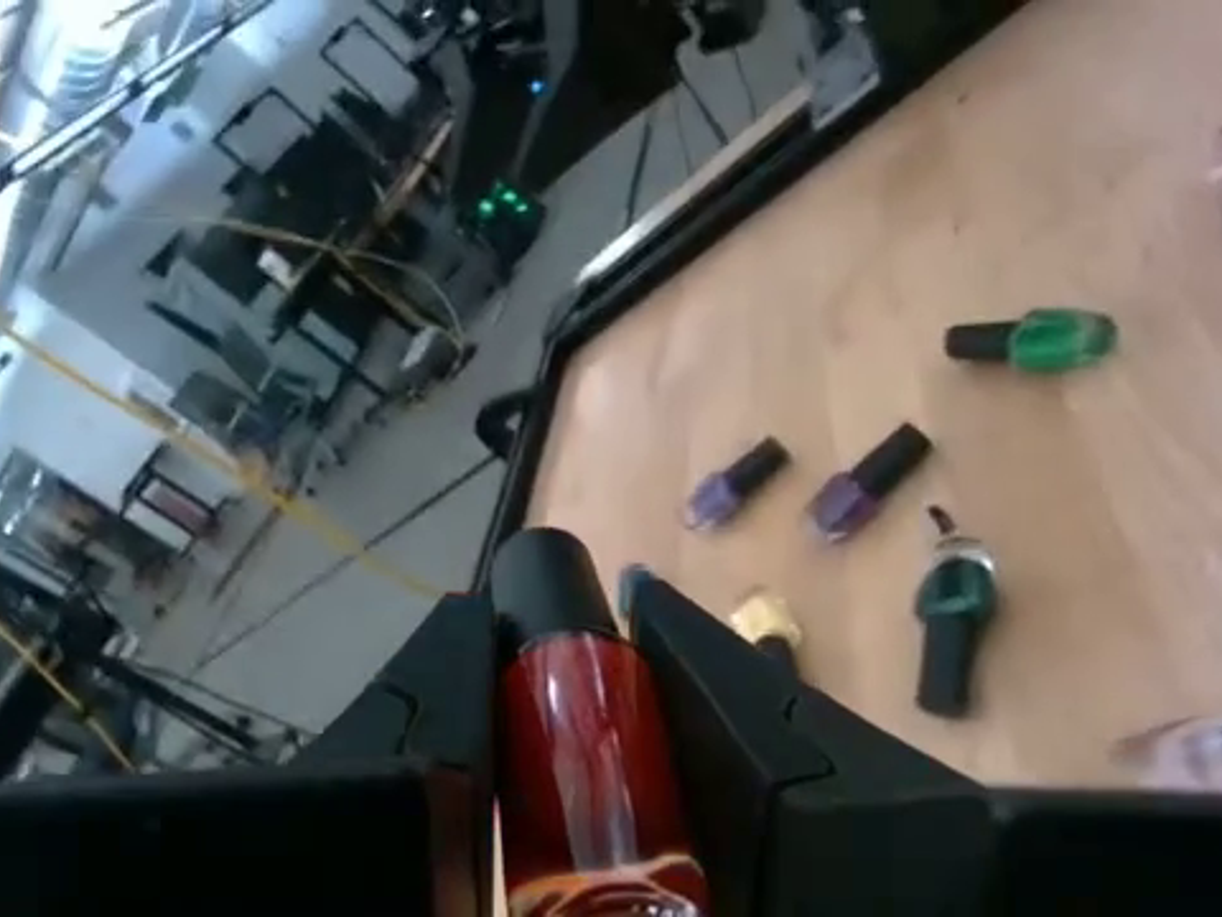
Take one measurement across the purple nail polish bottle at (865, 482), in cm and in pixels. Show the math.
Real span: about 5.7 cm
Endpoints: (819, 529), (918, 430)
Span in pixels = sqrt((918 - 819)^2 + (529 - 430)^2) = 140 px
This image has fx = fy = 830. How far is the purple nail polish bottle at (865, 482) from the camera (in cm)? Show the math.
Distance = focal length * real span / span in pixels = 830 * 5.7 / 140 = 33.8 cm
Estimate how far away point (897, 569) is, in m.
0.321
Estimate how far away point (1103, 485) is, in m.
0.274
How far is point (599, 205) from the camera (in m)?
4.377
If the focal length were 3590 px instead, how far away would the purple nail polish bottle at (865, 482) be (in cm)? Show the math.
Distance = focal length * real span / span in pixels = 3590 * 5.7 / 140 = 146.2 cm
